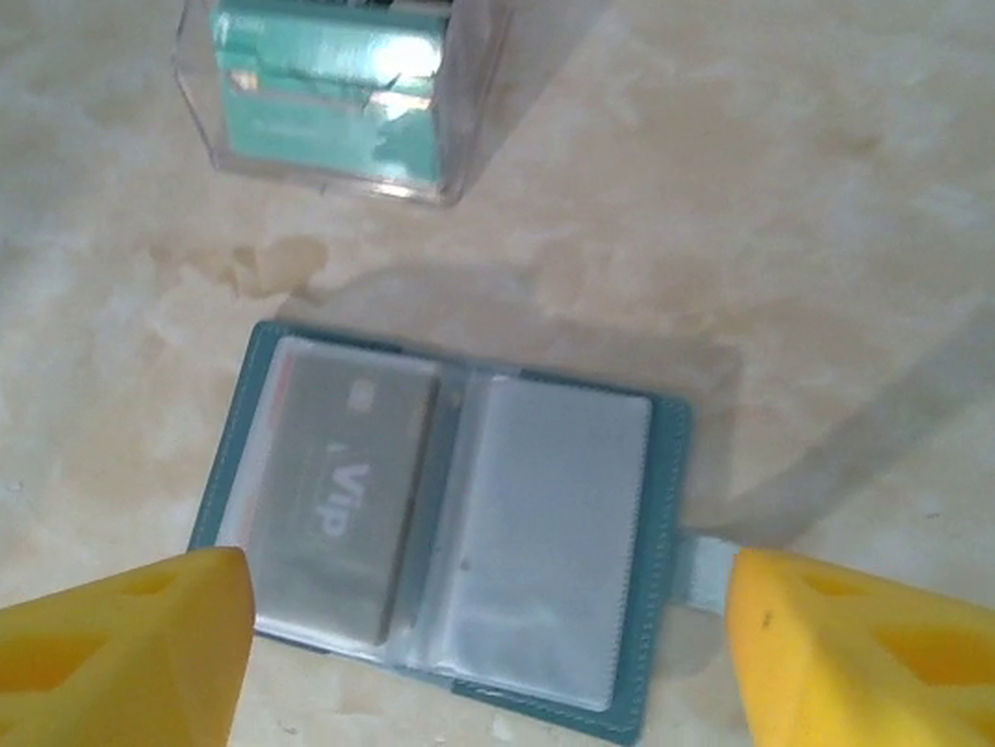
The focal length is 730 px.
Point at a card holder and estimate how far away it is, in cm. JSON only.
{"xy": [550, 550], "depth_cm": 22.9}
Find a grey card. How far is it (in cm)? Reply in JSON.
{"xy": [338, 487], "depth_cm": 24.1}
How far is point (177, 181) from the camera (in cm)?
30.1
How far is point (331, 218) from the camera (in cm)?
28.5
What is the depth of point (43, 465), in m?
0.273
